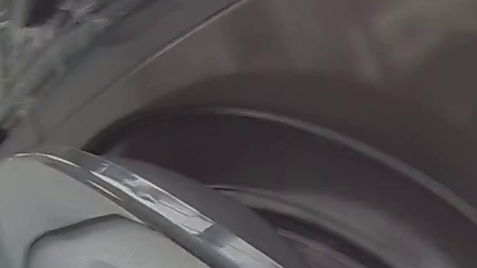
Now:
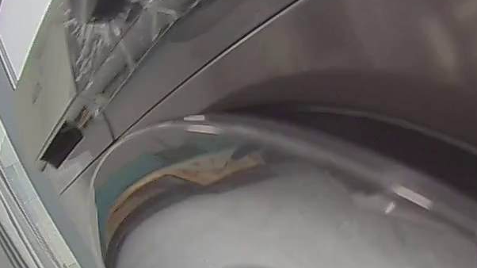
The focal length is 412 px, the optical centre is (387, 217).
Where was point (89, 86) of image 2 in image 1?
[18, 88]
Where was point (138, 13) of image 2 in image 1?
[69, 20]
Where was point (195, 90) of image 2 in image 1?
[124, 92]
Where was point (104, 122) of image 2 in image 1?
[31, 123]
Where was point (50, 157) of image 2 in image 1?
out of view
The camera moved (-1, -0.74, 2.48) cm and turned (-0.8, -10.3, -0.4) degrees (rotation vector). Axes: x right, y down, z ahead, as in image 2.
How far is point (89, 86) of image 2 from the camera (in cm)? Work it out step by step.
Same point in image 1: (18, 88)
Lens distortion: too large to triangulate
Depth ≈ 23.0 cm
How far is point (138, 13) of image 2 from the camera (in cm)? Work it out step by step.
Same point in image 1: (69, 20)
Lens distortion: too large to triangulate
Depth ≈ 17.9 cm
